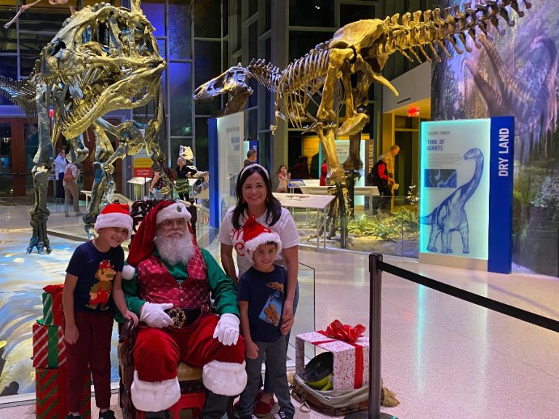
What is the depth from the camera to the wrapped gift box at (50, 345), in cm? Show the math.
Edge pixels: (37, 321), (37, 368)
Actual size parallel to the image plane ≈ 25.6 cm
Size in the image = 368 - 321 = 47 px
Focal length ≈ 590 px
Depth = focal length * actual size / size in the image = 590 * 25.6 / 47 = 321.4 cm
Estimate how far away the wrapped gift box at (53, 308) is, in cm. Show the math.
Edge pixels: (53, 284), (54, 325)
Actual size parallel to the image plane ≈ 22.5 cm
Size in the image = sqrt((54 - 53)^2 + (325 - 284)^2) = 41 px
Depth = focal length * actual size / size in the image = 590 * 22.5 / 41 = 323.8 cm
